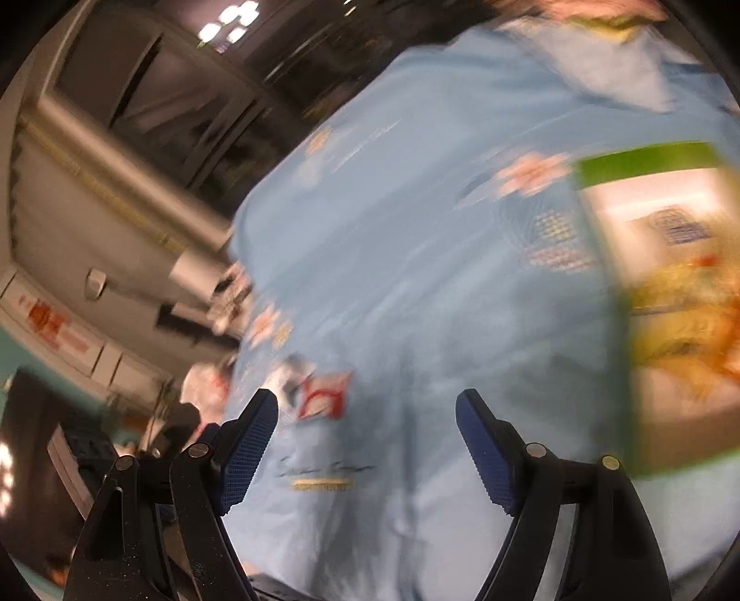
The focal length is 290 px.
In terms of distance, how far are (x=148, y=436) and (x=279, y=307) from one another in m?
1.95

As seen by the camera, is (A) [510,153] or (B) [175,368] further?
(B) [175,368]

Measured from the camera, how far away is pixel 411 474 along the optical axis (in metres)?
0.21

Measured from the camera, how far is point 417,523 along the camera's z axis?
18.2 centimetres

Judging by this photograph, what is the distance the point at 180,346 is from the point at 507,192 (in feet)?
6.98

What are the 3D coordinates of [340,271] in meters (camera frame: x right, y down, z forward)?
(-0.052, -0.051, 0.497)

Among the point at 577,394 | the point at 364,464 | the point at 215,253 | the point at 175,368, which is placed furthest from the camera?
the point at 175,368

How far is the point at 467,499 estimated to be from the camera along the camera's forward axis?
17.2 cm

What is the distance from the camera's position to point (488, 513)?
0.15m

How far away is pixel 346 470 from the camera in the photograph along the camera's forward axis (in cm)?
26.2

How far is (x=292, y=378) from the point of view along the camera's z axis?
39.1 cm

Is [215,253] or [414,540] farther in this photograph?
[215,253]

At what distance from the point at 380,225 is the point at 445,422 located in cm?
36.3

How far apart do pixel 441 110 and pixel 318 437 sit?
1.926ft

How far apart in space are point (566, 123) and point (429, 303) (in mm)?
382

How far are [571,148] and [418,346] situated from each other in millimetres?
347

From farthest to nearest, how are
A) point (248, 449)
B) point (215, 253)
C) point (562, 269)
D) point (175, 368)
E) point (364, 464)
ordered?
point (175, 368)
point (215, 253)
point (364, 464)
point (562, 269)
point (248, 449)

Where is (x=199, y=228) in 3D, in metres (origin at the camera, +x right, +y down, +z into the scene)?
(-0.848, -0.369, 1.220)

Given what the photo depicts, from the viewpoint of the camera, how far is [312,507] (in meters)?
0.26

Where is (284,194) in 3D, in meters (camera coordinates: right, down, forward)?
(-0.204, -0.256, 0.631)

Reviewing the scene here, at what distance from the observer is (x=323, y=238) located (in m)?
0.62

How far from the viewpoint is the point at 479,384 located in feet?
0.74

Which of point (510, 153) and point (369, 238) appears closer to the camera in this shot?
point (510, 153)
